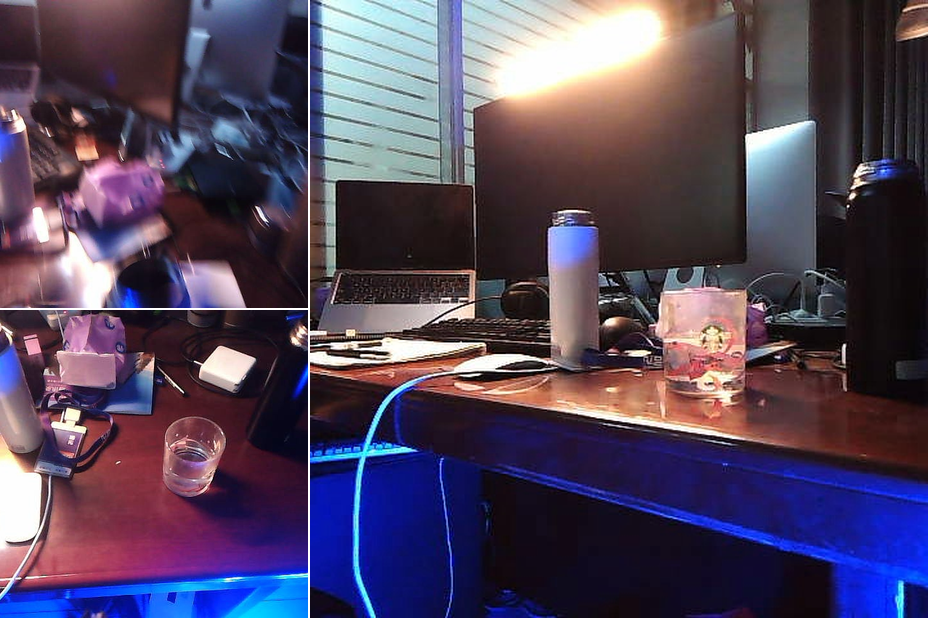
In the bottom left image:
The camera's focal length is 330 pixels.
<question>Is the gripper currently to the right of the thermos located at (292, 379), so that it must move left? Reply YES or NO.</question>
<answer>NO</answer>
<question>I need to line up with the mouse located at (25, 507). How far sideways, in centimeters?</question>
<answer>14 cm left</answer>
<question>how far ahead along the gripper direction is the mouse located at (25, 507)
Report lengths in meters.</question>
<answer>0.34 m</answer>
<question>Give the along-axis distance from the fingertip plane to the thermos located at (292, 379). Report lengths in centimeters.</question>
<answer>37 cm</answer>
